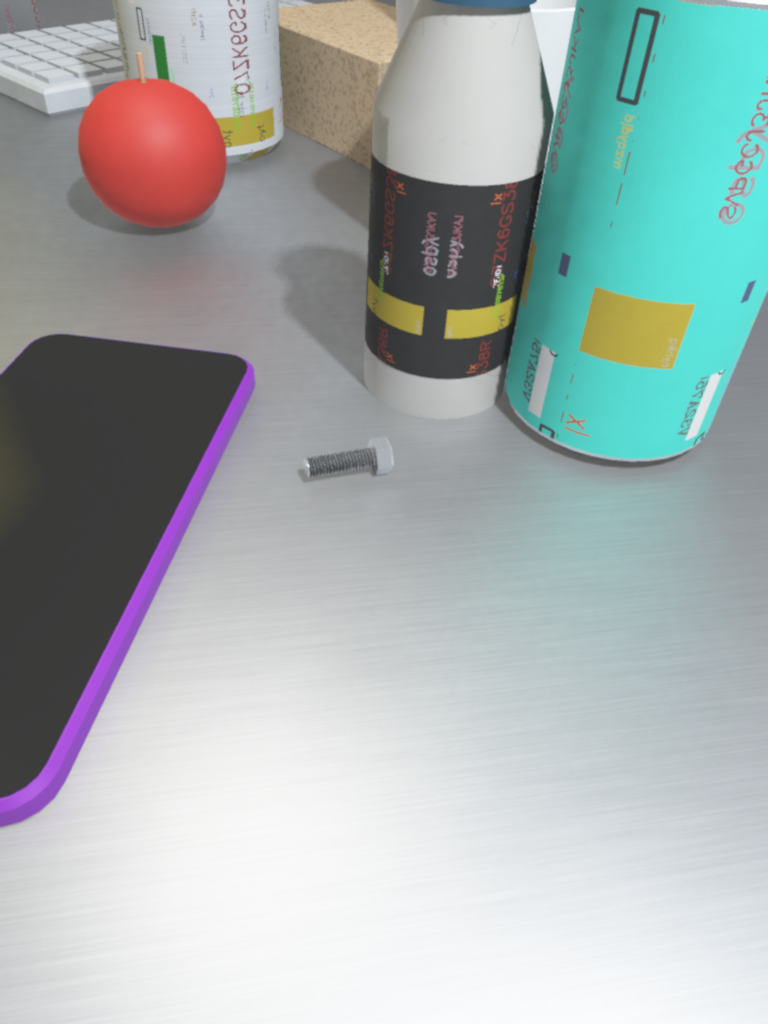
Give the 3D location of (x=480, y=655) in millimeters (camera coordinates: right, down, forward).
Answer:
(22, 33, 176)

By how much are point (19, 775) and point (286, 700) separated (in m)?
0.053

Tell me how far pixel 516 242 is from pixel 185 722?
151mm

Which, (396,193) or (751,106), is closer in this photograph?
(751,106)

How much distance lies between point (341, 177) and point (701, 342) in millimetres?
255

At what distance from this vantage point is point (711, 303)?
0.191m

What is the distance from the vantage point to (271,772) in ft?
0.501

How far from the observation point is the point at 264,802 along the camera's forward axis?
14.8 centimetres

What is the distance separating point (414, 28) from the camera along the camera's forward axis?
18.5 centimetres

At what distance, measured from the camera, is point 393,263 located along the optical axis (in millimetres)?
214

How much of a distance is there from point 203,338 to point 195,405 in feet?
0.176

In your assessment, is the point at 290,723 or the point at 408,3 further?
the point at 408,3

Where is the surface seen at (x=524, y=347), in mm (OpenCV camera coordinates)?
(42, -49, 227)

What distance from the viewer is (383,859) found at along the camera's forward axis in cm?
14.1

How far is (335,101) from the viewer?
0.403m

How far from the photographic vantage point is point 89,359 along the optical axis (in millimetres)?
243

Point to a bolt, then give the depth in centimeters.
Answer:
[353,460], 21.6 centimeters

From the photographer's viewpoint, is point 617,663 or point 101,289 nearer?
point 617,663
